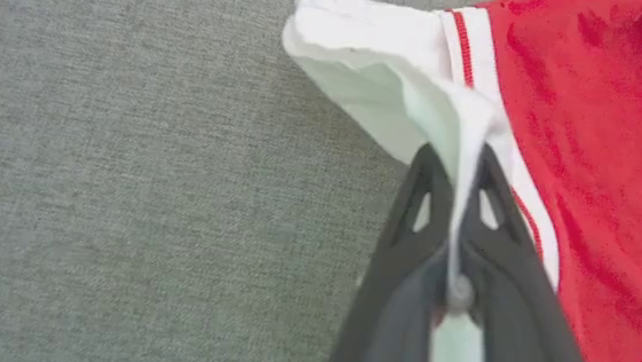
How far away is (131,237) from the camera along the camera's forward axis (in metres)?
0.173

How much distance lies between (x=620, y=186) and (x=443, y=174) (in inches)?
4.52

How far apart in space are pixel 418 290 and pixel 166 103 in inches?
5.10

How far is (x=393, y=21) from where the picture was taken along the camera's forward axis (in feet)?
0.585

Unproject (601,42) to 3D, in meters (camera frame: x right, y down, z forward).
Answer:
(0.102, -0.050, 0.186)

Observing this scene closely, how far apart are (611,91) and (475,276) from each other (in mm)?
142

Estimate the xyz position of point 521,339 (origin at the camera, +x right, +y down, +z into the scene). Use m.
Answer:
(0.024, 0.019, 0.066)

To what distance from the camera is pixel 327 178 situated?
17.9 cm

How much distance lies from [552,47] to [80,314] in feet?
0.545

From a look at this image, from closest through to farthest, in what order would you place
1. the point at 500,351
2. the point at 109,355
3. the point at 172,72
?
the point at 500,351 < the point at 109,355 < the point at 172,72

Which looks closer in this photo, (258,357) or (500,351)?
(500,351)

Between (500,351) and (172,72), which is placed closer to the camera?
(500,351)

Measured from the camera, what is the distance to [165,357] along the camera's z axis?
0.544ft

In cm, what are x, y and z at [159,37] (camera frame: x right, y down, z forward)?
(-5.1, -4.7, 18.9)

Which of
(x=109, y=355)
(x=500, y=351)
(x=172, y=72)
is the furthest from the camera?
(x=172, y=72)

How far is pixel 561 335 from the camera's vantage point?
0.064m

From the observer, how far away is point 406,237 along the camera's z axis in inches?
3.25

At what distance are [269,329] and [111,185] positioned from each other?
0.062 meters

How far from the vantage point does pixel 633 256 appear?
0.169 m

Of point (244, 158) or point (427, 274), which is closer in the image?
point (427, 274)

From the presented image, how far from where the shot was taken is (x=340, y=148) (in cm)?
18.2

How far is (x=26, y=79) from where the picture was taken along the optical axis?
0.602 feet

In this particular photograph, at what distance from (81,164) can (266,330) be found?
72mm
